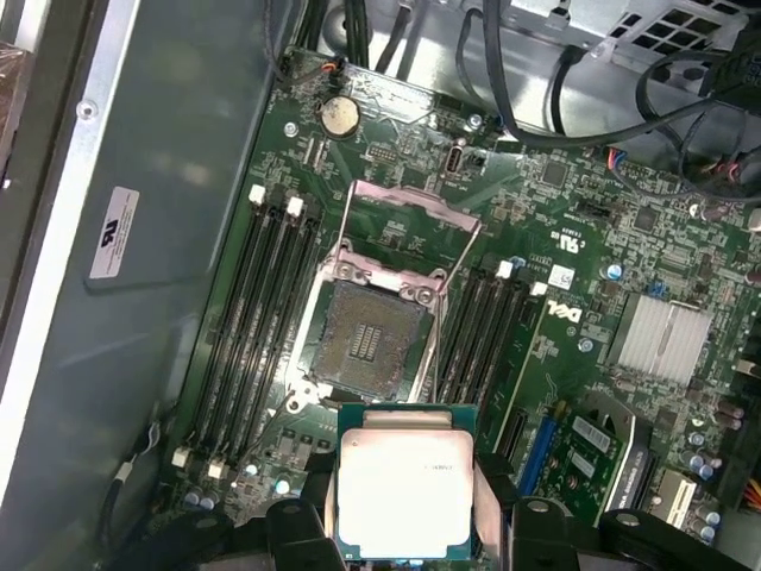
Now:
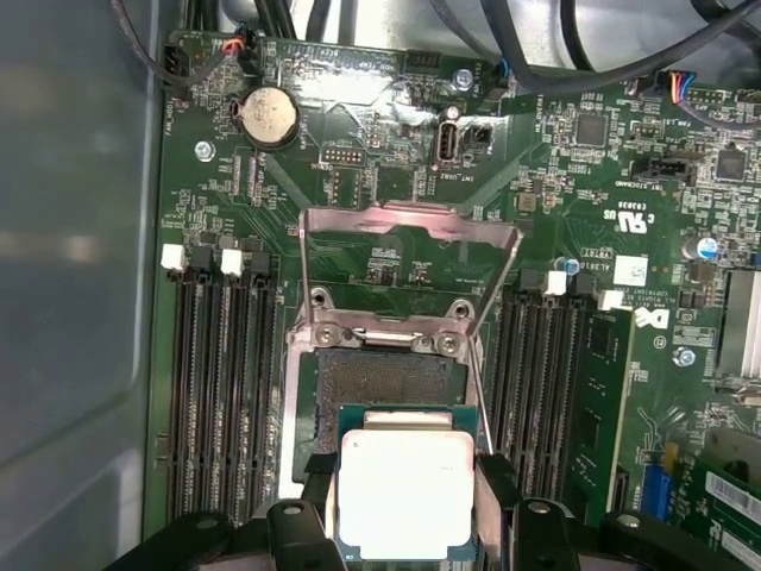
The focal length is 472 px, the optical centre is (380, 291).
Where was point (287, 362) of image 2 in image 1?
[312, 284]
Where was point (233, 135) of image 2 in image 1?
[312, 123]
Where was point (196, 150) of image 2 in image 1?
[285, 127]
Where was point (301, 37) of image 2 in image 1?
[372, 68]
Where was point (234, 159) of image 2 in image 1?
[309, 140]
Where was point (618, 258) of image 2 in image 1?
[555, 266]
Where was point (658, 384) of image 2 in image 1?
[563, 360]
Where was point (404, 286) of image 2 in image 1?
[404, 251]
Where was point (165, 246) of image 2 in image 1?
[254, 186]
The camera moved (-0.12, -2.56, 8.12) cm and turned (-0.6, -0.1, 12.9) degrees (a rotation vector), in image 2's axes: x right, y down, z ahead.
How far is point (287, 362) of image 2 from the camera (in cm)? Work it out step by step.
Same point in image 1: (312, 284)
Lens distortion: small
With the camera's turn undone = (312, 284) rotated by (0.6, 0.1, -12.9) degrees = (312, 294)
Parallax in y = 294 - 362 = -68 px
Pixels from centre = 294 - 291 = 3 px
Depth = (focal length * move down - pixels from centre * move ahead) / parallax = (472 * (-2.56) - 3 * 8.12) / (-68) = (-1208.32 - 24.36) / (-68) = -1232.68 / (-68) = 18.1 cm
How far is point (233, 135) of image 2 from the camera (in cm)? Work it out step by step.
Same point in image 1: (312, 123)
Lens distortion: small
With the camera's turn undone = (312, 123) rotated by (0.6, 0.1, -12.9) degrees = (276, 137)
Parallax in x = 276 - 233 = 43 px
Pixels from centre = 276 - 380 = -104 px
Depth = (focal length * move right - pixels from centre * move ahead) / parallax = (472 * (-0.12) - (-104) * 8.12) / 43 = (-56.64 - (-844.48)) / 43 = 787.84 / 43 = 18.3 cm
